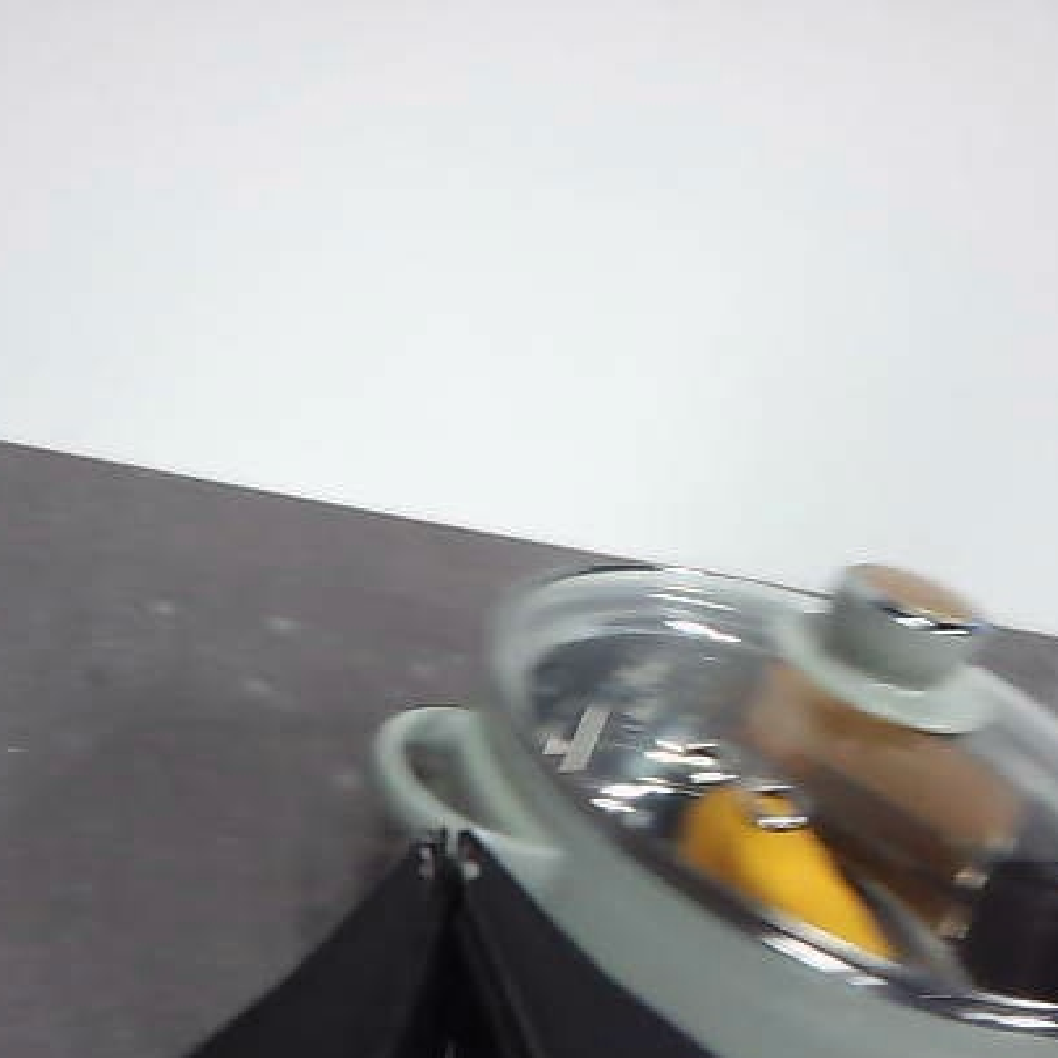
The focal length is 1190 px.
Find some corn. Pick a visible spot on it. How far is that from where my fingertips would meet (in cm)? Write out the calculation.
Where the fingertips would meet: at (445, 869), depth ≈ 13.3 cm
Corn: at (773, 868), depth ≈ 40.8 cm
Ahead = object depth − fingertip depth = 40.8 − 13.3 = 27.5 cm
Right of the fingertips ≈ 11.2 cm
Down from the fingertips ≈ 5.5 cm
Total distance = √(ahead² + right² + down²) = √(27.5² + 11.2² + 5.5²) = 30.2 cm
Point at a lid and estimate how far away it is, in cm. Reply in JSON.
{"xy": [849, 786], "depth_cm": 40.0}
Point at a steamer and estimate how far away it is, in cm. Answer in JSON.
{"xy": [637, 920], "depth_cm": 30.2}
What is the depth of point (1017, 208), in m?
0.837
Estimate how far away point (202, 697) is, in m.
0.563
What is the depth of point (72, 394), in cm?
76.9
